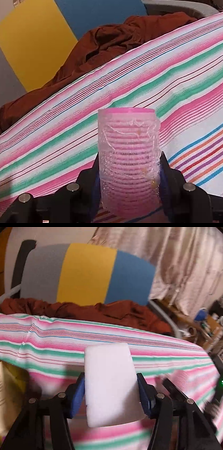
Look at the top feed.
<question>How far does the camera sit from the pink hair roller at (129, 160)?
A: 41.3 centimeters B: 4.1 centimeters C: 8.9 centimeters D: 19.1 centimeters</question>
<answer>C</answer>
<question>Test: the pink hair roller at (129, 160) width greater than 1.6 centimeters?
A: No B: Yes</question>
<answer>B</answer>
